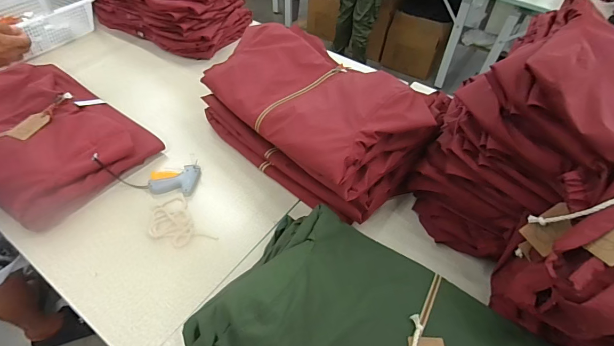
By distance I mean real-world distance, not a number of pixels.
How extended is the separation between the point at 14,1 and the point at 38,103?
0.68m

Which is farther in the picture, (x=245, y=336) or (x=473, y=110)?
(x=473, y=110)

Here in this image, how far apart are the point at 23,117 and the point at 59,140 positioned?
187mm

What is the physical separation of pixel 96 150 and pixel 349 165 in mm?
622

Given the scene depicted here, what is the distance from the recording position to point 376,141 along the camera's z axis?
701mm

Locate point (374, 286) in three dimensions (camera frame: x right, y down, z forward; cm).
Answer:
(12.6, 21.0, 62.6)

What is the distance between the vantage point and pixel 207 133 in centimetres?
100.6

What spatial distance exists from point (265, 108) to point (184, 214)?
0.32m

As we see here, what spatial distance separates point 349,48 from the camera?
8.246 feet

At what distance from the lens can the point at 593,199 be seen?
0.55 meters

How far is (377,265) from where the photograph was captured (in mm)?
657

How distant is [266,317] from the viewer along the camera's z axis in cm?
53.5

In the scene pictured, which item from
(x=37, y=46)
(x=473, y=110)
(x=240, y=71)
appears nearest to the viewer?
(x=473, y=110)

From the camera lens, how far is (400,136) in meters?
0.73

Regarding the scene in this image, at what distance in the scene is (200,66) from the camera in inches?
48.49

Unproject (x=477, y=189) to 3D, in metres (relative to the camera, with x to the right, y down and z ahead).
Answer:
(0.361, 0.035, 0.716)

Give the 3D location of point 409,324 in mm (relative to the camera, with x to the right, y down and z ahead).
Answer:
(176, 261, 583)

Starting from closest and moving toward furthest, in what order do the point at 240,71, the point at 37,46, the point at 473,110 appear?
the point at 473,110, the point at 240,71, the point at 37,46

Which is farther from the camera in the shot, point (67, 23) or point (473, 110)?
point (67, 23)

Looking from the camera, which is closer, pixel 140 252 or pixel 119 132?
pixel 140 252

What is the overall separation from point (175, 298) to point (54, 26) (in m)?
1.14

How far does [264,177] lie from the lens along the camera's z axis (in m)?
0.91

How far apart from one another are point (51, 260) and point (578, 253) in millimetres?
983
